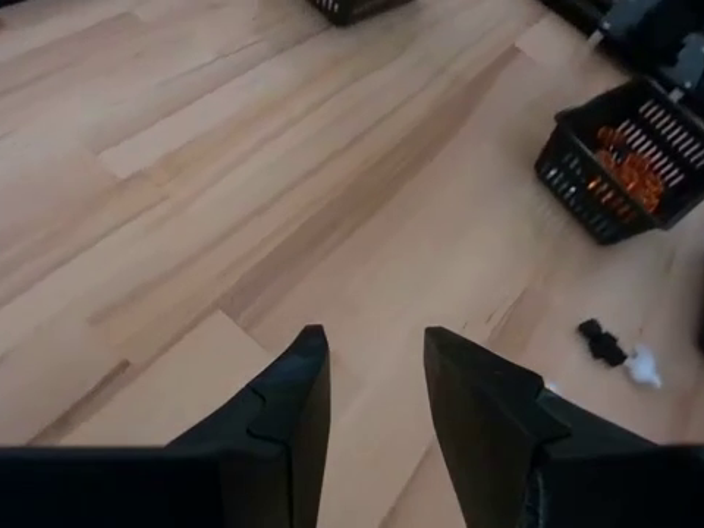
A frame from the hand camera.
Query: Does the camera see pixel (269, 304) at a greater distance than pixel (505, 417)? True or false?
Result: true
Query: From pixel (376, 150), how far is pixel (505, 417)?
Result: around 307 mm
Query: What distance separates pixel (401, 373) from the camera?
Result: around 273 mm
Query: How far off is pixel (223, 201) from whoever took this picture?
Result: around 293 mm
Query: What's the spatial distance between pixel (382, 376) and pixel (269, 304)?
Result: around 76 mm
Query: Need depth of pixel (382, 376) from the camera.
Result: around 269 mm
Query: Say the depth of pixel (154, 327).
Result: around 243 mm
